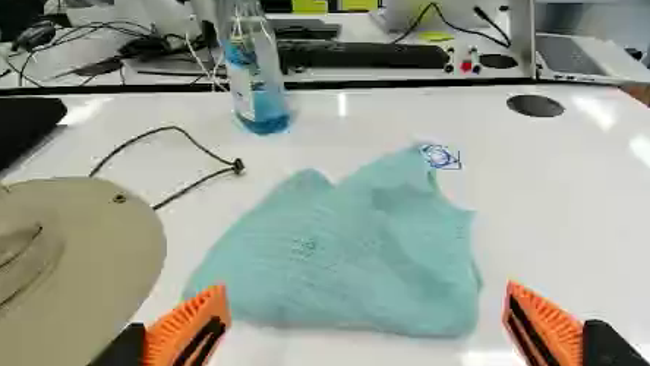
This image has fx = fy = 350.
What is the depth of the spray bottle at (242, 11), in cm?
42.2
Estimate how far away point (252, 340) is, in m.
0.252
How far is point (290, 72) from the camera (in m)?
0.679
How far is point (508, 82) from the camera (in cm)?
67.4
